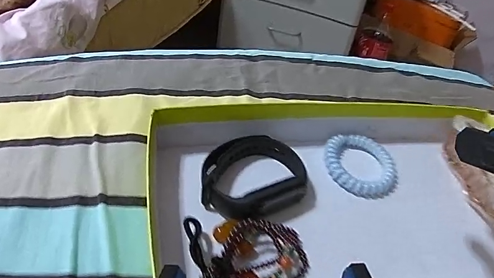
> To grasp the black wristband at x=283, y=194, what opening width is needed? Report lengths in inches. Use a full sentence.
The real-world width of the black wristband at x=283, y=194 is close to 2.4 inches.
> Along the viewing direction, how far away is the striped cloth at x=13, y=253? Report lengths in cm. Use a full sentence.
The striped cloth at x=13, y=253 is at a depth of 17.8 centimetres.
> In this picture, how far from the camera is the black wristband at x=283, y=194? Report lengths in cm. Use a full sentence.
The black wristband at x=283, y=194 is at a depth of 21.9 centimetres.
